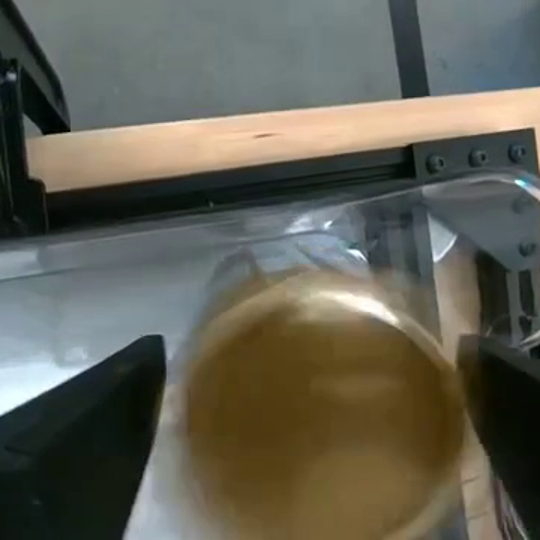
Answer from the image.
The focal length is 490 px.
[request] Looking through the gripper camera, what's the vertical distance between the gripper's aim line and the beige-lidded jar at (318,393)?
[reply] Down by 0.3 in
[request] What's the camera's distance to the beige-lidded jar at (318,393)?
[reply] Roughly 4.3 in
